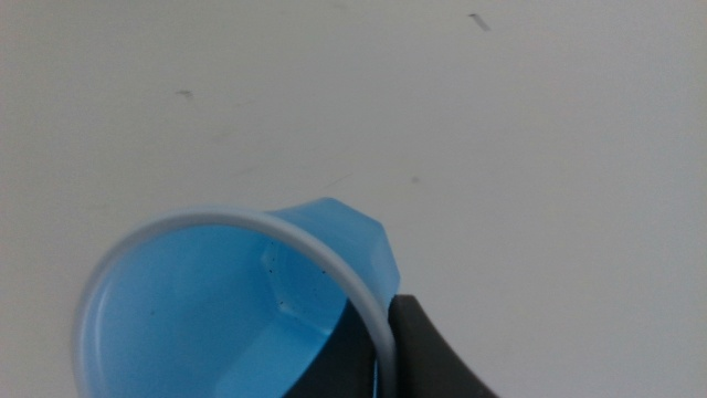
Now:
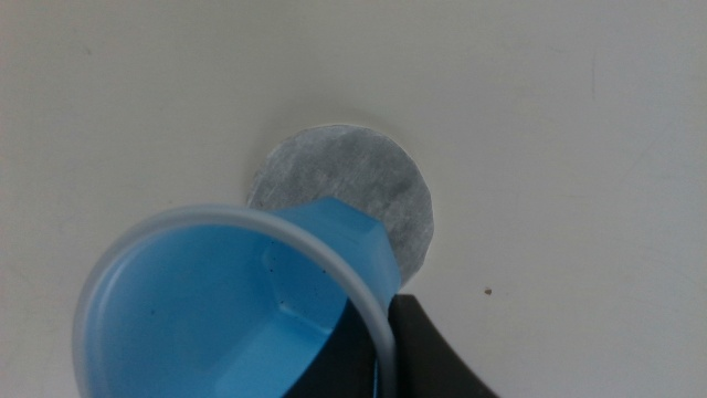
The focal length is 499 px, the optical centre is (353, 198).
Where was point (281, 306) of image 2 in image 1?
moved
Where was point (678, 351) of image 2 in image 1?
hidden
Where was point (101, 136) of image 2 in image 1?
out of view
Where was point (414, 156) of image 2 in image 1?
hidden
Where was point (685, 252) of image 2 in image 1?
hidden
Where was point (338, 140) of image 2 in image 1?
hidden
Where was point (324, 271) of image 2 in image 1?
moved
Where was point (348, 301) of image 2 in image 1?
on the gripper
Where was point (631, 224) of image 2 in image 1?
hidden
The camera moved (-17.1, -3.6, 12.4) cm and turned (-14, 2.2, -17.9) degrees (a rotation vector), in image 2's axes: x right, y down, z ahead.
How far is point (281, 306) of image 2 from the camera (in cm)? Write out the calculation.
In image 1: it moved, so can't triangulate
Estimated depth ≈ 20.8 cm
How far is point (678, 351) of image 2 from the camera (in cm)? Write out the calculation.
In image 1: hidden, so can't triangulate
Estimated depth ≈ 23.2 cm
